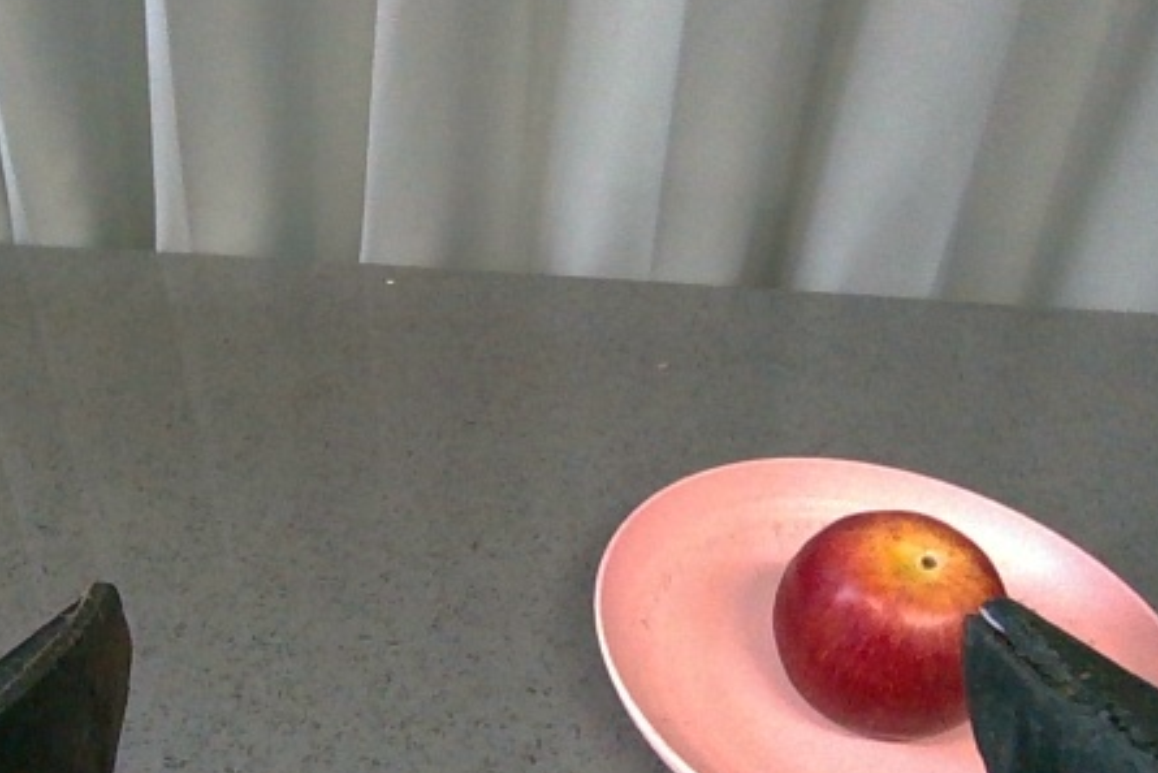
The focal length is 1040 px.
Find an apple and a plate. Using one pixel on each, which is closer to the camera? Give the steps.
Apple: pixel (878, 618), depth ≈ 35.0 cm
Plate: pixel (714, 602), depth ≈ 44.5 cm
Compare the depths: 35.0 < 44.5
Answer: apple
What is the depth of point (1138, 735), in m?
0.077
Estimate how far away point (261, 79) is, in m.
0.684
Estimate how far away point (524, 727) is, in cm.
39.0
